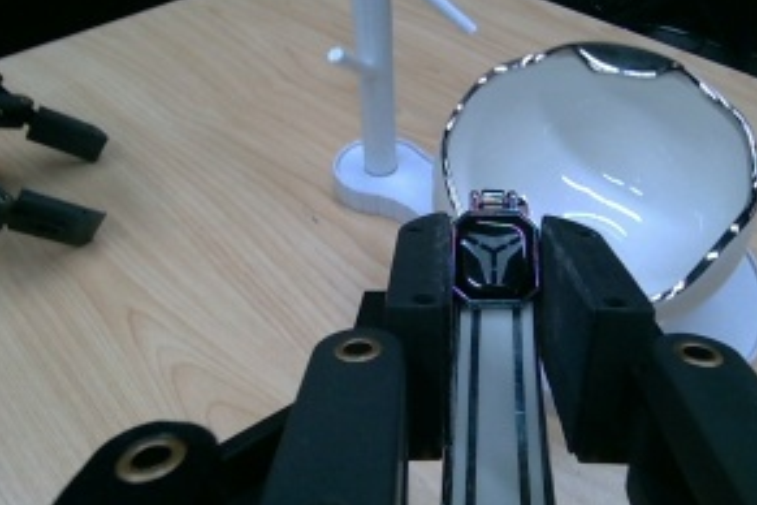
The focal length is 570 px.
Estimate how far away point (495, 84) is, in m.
0.25
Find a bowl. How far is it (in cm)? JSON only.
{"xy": [589, 128], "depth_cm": 27.9}
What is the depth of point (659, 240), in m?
0.27
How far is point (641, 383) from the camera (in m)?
0.07
